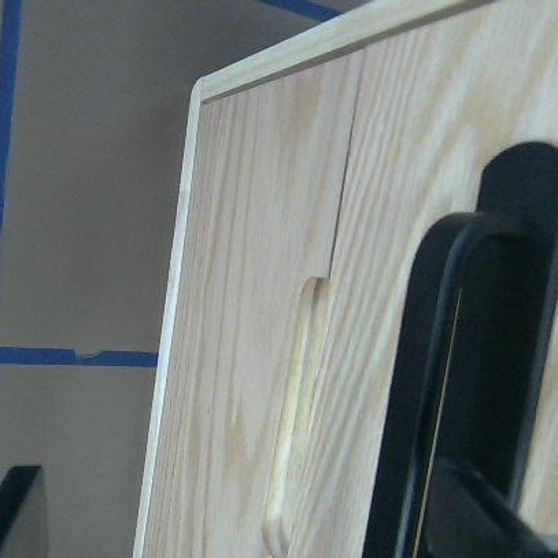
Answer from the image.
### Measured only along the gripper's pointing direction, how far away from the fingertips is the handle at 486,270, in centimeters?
3.1

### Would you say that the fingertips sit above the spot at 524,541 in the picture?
yes

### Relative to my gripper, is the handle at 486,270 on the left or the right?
right

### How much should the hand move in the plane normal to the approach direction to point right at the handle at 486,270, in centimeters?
7.0 to the right; 4.9 up

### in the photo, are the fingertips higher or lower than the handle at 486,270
lower

